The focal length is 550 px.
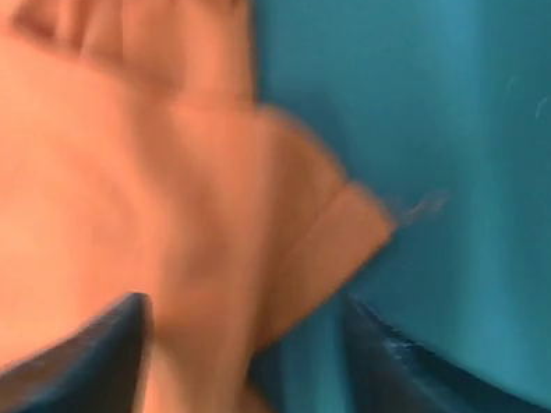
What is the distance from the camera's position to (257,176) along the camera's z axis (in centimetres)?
14.7

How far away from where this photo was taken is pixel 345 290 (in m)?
0.152

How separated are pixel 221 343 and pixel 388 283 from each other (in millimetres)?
49

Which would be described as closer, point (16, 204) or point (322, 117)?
point (322, 117)

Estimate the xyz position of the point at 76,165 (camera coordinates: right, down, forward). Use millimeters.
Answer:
(-60, -12, 163)

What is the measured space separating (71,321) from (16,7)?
97mm

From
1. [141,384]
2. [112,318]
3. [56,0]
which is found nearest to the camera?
[112,318]

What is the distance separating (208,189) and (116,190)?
0.028 metres

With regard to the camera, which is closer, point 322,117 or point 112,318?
point 112,318

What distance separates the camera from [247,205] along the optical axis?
5.83 inches

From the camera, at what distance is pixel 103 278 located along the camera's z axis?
16.3 centimetres

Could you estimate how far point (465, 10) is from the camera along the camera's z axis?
0.456ft

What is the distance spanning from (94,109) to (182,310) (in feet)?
0.204

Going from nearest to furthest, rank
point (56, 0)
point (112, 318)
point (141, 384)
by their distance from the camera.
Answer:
point (112, 318) < point (141, 384) < point (56, 0)

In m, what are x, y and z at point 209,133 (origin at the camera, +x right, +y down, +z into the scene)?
(-0.018, -0.020, 0.152)

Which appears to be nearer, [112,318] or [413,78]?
[112,318]

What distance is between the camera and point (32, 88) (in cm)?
16.1

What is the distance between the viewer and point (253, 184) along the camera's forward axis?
148 millimetres

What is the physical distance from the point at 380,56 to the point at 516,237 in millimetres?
58

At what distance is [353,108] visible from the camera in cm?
14.8

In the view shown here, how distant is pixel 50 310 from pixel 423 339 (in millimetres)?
114

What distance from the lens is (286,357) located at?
157 millimetres

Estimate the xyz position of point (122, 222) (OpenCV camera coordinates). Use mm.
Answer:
(-45, 5, 158)
